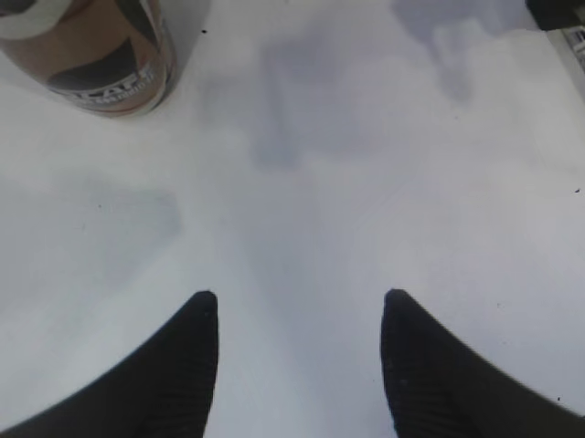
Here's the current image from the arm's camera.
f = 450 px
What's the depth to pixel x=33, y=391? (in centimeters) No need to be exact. 22 centimeters
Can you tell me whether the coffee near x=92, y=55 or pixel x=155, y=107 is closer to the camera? The coffee near x=92, y=55
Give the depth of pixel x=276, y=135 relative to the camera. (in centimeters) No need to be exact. 24 centimeters
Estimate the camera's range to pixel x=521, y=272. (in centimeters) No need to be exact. 26 centimeters
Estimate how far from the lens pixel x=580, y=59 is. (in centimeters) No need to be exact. 27 centimeters
